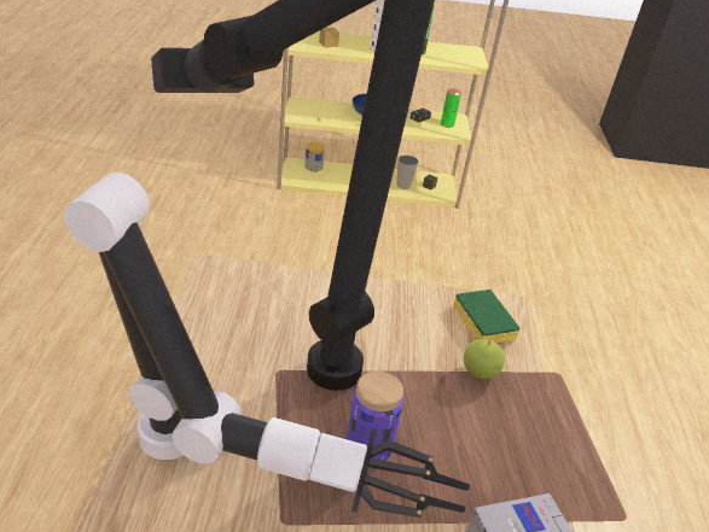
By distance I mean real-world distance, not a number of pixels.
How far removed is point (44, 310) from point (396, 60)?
165.2 cm

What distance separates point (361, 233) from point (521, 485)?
0.390 m

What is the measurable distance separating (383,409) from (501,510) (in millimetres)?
174

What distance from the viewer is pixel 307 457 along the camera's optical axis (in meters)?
0.770

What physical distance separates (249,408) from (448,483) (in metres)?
0.315

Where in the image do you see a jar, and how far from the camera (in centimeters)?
(376, 409), 84.6 centimeters

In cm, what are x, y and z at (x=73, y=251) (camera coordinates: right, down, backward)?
(-92.7, -4.8, -225.6)

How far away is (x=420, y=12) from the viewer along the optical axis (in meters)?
0.686

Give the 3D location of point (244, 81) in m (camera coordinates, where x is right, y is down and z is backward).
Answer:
(-0.150, -0.251, -0.954)

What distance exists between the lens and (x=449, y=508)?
76.9 centimetres

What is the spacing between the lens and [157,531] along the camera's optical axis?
797mm

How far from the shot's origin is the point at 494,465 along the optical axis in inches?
36.87

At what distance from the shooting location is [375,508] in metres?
0.766

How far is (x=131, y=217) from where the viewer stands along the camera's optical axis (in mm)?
706

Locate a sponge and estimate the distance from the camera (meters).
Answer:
[486,316], 1.143 meters

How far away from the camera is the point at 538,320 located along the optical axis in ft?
7.355
